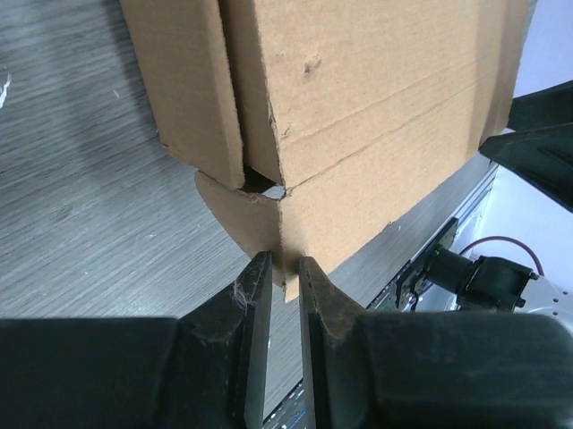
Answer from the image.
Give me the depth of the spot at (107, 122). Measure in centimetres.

14.9

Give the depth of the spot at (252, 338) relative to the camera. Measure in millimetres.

73

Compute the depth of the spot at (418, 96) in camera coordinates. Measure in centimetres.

16.5

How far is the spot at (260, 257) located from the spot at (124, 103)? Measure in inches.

3.6

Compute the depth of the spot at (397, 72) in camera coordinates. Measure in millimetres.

145

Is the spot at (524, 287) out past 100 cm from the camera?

no

